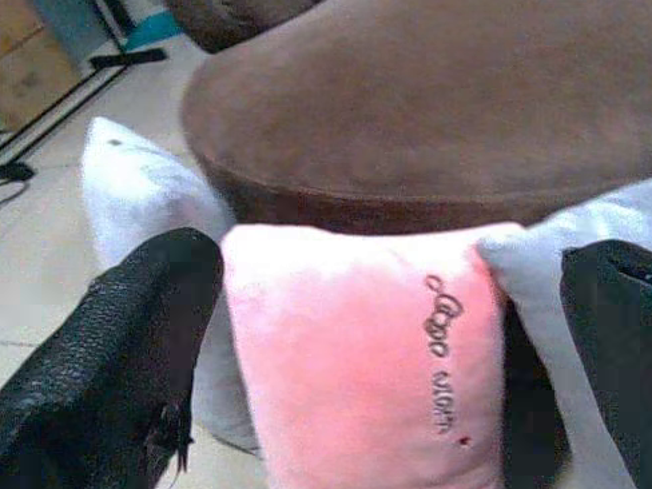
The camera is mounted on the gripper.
Which one's further back, point 368,488 or point 301,78?
point 301,78
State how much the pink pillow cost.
Can't tell from the photo.
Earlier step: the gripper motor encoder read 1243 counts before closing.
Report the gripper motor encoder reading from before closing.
The encoder read 1243 counts before closing.
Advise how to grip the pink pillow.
Squeeze its sides gently but firmly.
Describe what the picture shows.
A pink pillow with dark stitched lettering sits between two black gripper fingers, with pale cushions on either side and a large brown upholstered piece of furniture behind it on a light tiled floor.
